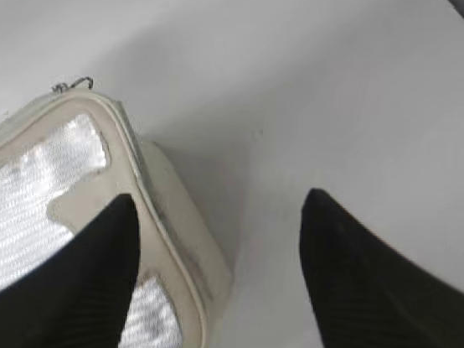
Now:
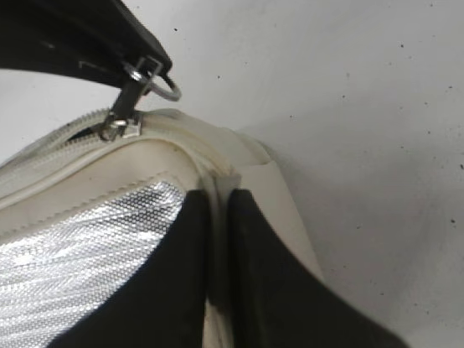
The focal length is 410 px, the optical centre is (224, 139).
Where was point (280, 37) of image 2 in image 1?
[159, 79]
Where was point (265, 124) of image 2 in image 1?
[158, 127]
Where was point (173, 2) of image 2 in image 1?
[95, 70]
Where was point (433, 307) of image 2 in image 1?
[263, 204]
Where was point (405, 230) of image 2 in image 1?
[242, 167]
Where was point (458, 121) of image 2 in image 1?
[255, 105]
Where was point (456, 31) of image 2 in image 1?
[246, 63]
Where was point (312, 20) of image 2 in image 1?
[175, 68]
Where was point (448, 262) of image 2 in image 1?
[265, 178]
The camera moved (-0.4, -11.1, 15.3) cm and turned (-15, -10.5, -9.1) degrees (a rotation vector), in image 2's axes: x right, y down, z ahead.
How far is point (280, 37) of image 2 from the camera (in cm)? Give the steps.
In image 1: (159, 79)
Lens distortion: small
Corrected for the turn = (159, 79) rotated by (15, 10.5, 9.1) degrees = (253, -41)
Shift in y = -41 - 37 = -78 px
Pixels from centre = -41 - 139 = -180 px
Depth = (focal length · move down - pixels from centre · move ahead) / shift = (410 · (-11.1) - (-180) · 15.3) / (-78) = (-4551 - (-2754)) / (-78) = -1797 / (-78) = 23.0 cm
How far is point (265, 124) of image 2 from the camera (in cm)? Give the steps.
In image 1: (158, 127)
Lens distortion: small
Corrected for the turn = (158, 127) rotated by (15, 10.5, 9.1) degrees = (244, 12)
Shift in y = 12 - 124 = -112 px
Pixels from centre = 12 - 139 = -127 px
Depth = (focal length · move down - pixels from centre · move ahead) / shift = (410 · (-11.1) - (-127) · 15.3) / (-112) = (-4551 - (-1943.1)) / (-112) = -2607.9 / (-112) = 23.3 cm
